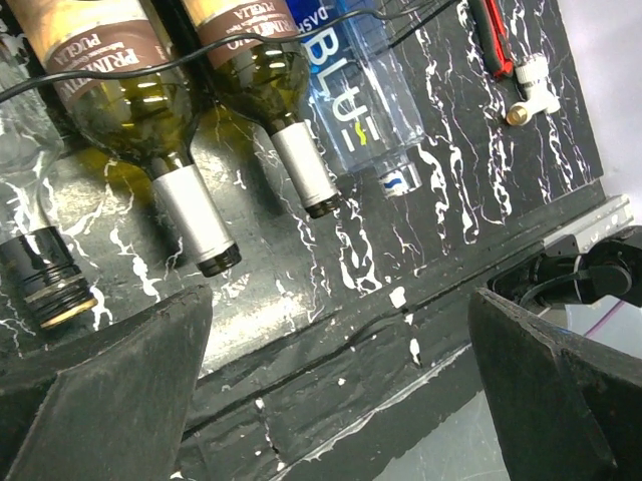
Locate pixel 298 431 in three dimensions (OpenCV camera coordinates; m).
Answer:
(-0.018, 0.159, 0.360)

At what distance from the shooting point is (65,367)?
8.0 centimetres

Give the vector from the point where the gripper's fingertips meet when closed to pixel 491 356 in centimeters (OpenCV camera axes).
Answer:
(4.4, 1.5, -2.5)

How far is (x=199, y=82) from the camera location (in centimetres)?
32.3

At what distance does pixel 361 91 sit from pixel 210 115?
120 millimetres

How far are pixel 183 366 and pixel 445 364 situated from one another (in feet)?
1.233

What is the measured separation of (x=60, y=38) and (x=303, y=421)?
314mm

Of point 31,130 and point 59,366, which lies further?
point 31,130

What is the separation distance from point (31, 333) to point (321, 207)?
0.202m

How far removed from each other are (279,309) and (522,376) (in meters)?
0.272

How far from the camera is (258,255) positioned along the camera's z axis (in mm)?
356

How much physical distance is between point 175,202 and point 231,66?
0.323 feet

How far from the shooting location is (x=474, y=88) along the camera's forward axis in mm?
522

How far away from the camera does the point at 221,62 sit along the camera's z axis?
0.289m

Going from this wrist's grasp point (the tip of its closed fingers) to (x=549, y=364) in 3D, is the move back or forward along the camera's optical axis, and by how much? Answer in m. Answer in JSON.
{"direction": "back", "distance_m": 0.061}

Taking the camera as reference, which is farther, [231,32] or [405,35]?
[405,35]

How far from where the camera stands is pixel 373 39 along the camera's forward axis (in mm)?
340

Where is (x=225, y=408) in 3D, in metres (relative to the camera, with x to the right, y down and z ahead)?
(-0.073, 0.129, 0.335)

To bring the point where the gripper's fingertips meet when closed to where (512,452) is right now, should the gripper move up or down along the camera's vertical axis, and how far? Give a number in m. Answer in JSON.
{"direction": "down", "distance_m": 0.036}

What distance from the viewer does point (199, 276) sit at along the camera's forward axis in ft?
1.082

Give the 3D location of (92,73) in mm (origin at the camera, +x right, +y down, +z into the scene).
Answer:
(-118, -86, 230)

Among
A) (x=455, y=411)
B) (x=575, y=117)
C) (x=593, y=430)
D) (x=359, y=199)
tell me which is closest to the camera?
(x=593, y=430)

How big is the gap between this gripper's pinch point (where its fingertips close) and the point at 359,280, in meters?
0.258

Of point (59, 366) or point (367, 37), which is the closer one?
point (59, 366)

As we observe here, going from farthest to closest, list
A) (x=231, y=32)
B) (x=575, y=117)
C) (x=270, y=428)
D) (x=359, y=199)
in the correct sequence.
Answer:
(x=575, y=117)
(x=359, y=199)
(x=270, y=428)
(x=231, y=32)

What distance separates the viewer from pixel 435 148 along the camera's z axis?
0.474 m

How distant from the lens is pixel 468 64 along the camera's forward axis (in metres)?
0.520
